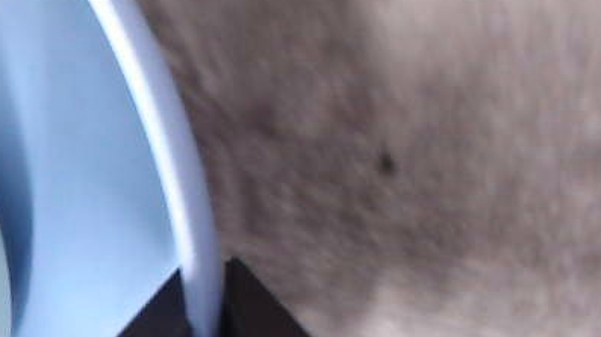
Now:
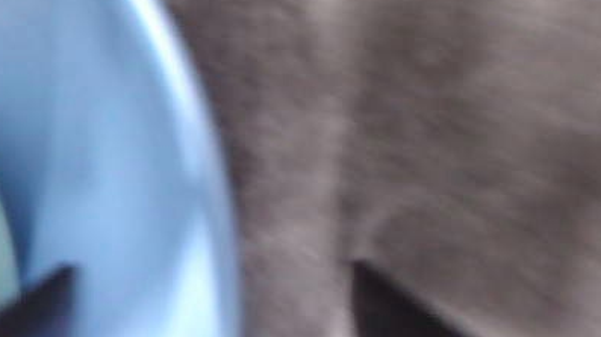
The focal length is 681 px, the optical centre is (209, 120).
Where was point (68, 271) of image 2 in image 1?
on the gripper
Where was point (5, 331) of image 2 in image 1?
on the gripper
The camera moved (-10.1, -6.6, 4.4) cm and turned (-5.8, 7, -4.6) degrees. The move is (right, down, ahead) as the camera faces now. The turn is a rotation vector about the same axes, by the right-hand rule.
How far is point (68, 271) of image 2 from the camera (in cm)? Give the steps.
In image 1: it moves with the camera, so can't triangulate
Estimated depth ≈ 11.8 cm
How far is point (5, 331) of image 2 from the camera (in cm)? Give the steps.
In image 1: it moves with the camera, so can't triangulate
Estimated depth ≈ 9.4 cm
